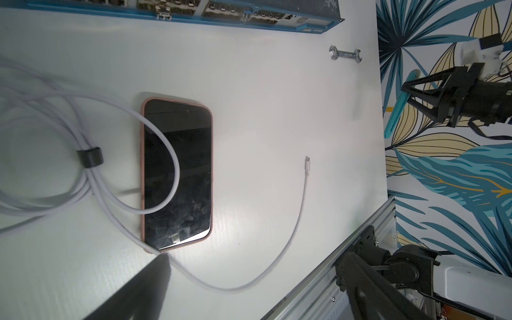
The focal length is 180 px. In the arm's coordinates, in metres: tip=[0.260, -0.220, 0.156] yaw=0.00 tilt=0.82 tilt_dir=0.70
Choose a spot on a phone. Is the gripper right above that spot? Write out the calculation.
Phone: at (178, 226)
Spot straight below the gripper: (180, 210)
Error right in the image ≈ -0.002 m
Error up in the image ≈ -0.015 m
Image right, in the arm's axes = (cos(yaw), sin(yaw)) = (cos(0.00), sin(0.00)) = (1.000, 0.000)
Image up, in the arm's axes = (-sin(yaw), cos(yaw)) = (0.000, 1.000)
Move = error right * image right + error up * image up = -0.002 * (1.000, 0.000) + (-0.015) * (0.000, 1.000) = (-0.002, -0.015) m
Target = tip + move = (0.260, -0.220) + (-0.002, -0.015) = (0.258, -0.235) m
Length of the move = sqrt((-0.002)^2 + (-0.015)^2) = 0.015 m
Lined up (within 0.02 m)? 0.015 < 0.02, so yes
